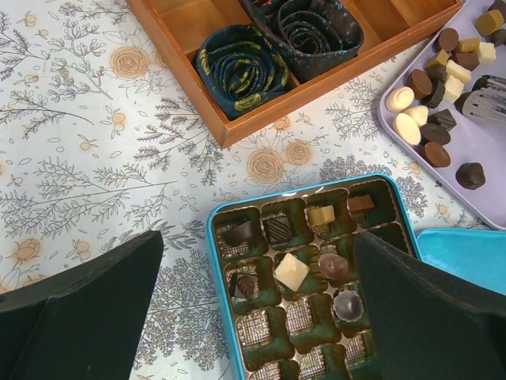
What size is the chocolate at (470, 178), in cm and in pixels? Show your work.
True span ≈ 3.0 cm
Opposite edges: (469, 163), (471, 189)
Span in the image = √((471 - 469)² + (189 - 163)²) = 26 px
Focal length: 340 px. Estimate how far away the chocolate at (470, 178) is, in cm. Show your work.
Depth = focal length · true span / span in the image = 340 · 3.0 / 26 = 39.2 cm
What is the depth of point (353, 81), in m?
0.409
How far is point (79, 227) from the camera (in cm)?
30.8
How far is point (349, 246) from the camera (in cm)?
33.0
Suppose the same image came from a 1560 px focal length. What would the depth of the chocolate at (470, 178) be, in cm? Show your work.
Depth = focal length · true span / span in the image = 1560 · 3.0 / 26 = 180.0 cm
